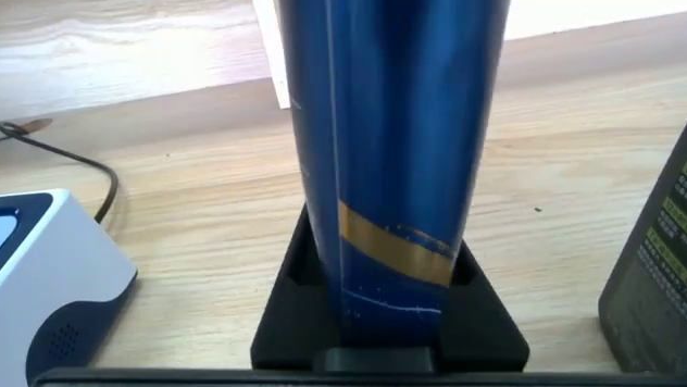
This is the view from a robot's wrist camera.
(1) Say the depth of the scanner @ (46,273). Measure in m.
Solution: Roughly 0.155 m.
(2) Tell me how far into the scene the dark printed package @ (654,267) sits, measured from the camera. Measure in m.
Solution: Roughly 0.113 m.
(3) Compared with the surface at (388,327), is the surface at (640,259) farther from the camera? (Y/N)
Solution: Y.
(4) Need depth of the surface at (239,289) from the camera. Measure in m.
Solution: Roughly 0.199 m.
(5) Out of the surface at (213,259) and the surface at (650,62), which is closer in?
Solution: The surface at (213,259).
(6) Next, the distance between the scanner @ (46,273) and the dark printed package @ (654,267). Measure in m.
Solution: Roughly 0.231 m.
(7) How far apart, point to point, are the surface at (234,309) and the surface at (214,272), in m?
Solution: Roughly 0.033 m.
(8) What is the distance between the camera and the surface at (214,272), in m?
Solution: Roughly 0.212 m.
